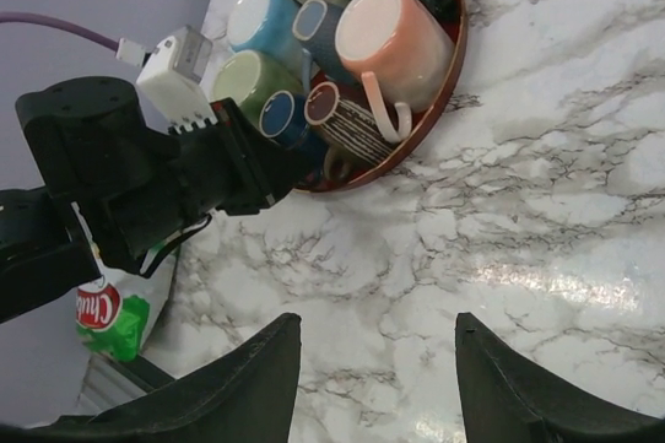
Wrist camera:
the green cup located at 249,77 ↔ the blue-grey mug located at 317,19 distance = 0.095m.
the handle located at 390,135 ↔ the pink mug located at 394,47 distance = 0.077m.
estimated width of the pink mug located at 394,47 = 0.115m.
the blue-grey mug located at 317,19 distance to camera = 0.454m.
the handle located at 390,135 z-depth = 0.445m.
